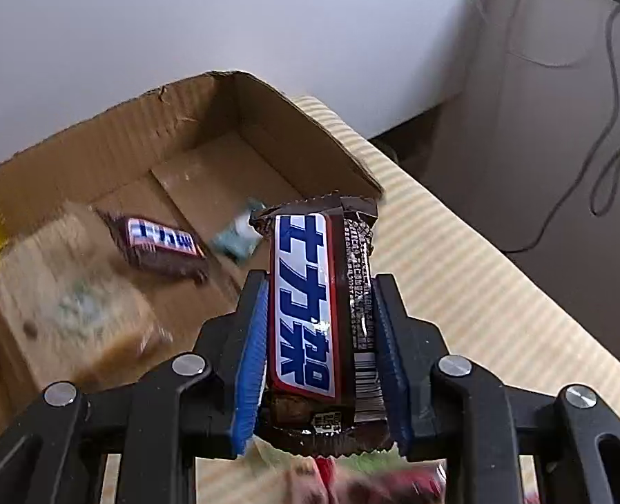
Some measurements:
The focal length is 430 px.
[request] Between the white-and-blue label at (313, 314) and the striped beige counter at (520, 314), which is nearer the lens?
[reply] white-and-blue label
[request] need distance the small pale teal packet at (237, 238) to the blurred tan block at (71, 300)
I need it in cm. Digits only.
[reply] 11.0
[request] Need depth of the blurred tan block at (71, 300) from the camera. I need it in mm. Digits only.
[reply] 201
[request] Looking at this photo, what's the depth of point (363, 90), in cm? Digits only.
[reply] 46.3
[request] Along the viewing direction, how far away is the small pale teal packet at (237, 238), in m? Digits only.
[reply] 0.265
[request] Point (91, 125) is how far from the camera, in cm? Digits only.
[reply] 25.3
